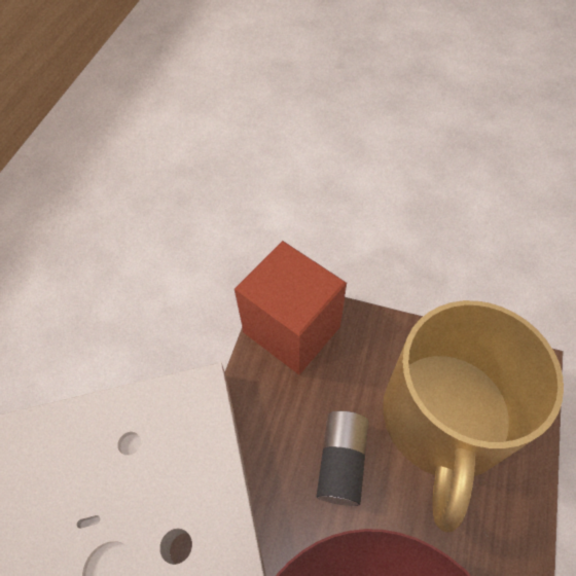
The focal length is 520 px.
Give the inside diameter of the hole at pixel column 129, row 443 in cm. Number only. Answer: 1.4
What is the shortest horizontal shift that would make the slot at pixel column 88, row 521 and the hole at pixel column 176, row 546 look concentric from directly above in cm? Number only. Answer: 5.2
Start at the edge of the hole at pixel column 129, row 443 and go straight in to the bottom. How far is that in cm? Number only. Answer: 0.6
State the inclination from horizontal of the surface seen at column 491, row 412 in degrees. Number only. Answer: 0
